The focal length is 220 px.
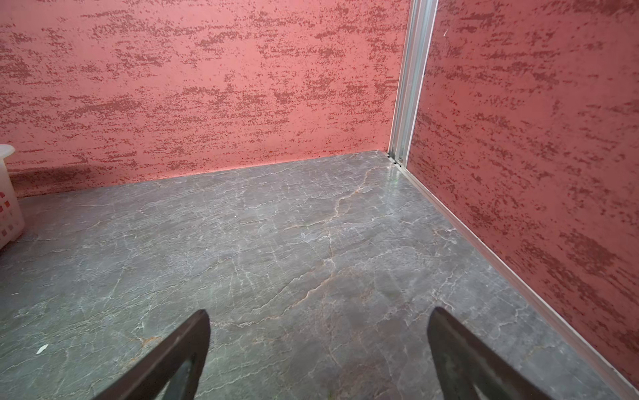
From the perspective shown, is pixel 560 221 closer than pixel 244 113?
Yes

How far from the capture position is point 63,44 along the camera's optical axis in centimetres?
32.1

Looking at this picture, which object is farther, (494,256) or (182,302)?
(494,256)

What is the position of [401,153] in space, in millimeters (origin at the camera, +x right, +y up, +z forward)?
(193, 87, 506)

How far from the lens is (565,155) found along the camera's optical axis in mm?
229

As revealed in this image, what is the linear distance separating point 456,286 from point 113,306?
353 millimetres

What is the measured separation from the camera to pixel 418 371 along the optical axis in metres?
0.176

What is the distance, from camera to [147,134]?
406 mm

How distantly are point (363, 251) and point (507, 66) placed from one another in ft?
0.901

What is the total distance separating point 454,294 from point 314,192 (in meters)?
0.226

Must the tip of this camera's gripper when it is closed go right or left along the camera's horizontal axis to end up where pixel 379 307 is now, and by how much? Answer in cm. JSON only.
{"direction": "right", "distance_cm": 6.3}

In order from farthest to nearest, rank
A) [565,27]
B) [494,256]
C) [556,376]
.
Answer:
[494,256], [565,27], [556,376]

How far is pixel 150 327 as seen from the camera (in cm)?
21.0

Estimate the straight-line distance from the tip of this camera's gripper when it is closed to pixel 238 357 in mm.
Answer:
138

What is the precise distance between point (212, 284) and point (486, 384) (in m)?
0.245

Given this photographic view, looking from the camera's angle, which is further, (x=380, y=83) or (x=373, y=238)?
(x=380, y=83)

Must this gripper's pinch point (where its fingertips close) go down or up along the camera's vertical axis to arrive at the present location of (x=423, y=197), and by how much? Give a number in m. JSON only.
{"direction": "up", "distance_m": 0.046}

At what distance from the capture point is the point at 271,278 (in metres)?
0.247

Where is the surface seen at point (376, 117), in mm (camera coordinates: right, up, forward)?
(131, 153, 480)

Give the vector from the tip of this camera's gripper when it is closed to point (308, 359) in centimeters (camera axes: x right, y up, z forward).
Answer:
(-0.5, -7.8, 9.1)

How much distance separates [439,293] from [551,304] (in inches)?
6.21

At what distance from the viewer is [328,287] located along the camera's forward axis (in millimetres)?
237

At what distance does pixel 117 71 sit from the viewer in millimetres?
350

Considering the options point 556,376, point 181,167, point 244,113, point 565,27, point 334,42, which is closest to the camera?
point 556,376

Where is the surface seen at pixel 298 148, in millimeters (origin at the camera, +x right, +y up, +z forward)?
(-38, 91, 481)

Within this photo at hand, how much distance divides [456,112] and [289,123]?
0.292 metres

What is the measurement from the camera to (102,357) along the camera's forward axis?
0.192 metres
